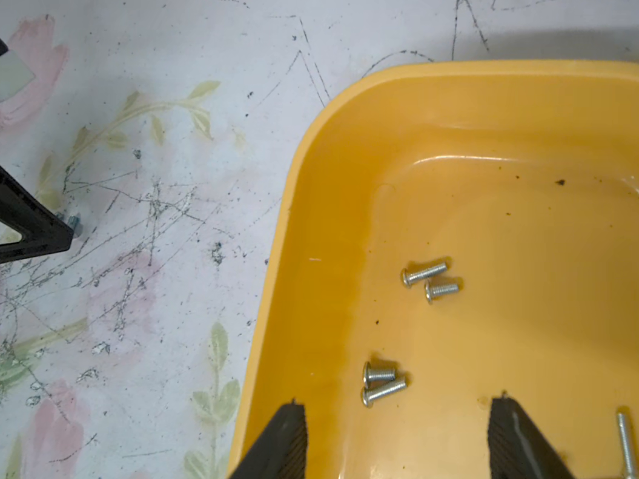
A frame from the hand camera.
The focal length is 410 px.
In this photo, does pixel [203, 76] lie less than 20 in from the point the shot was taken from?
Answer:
yes
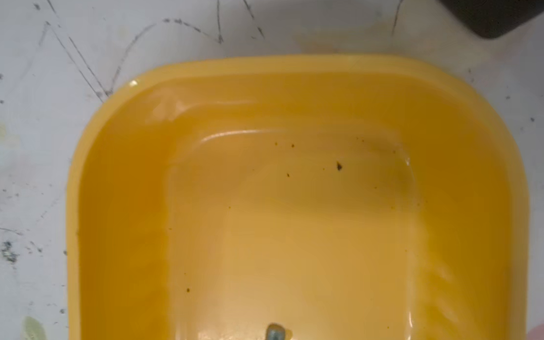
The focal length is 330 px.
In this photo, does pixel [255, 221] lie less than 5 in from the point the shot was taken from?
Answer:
no
